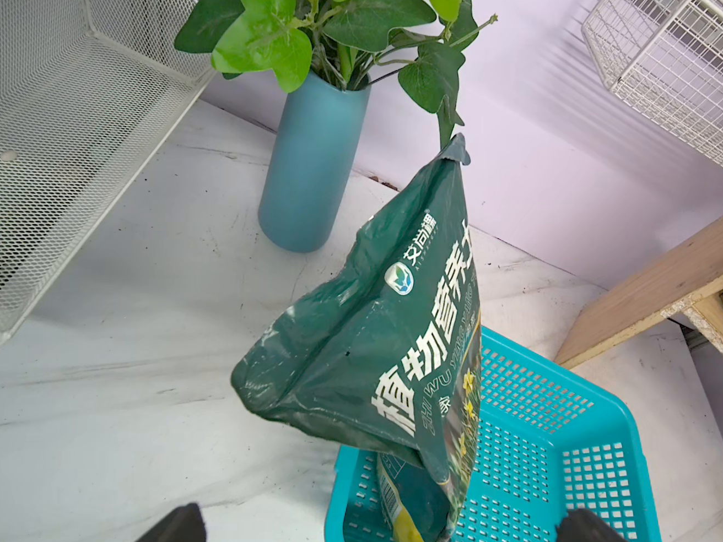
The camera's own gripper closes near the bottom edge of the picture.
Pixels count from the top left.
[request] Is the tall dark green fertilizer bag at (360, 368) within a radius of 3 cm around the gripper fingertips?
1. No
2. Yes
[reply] 1
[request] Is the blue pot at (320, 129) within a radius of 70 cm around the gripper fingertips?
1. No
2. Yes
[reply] 2
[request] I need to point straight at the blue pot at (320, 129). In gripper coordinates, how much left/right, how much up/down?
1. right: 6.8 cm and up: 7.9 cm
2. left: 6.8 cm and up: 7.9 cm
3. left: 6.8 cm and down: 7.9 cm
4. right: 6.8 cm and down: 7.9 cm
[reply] 2
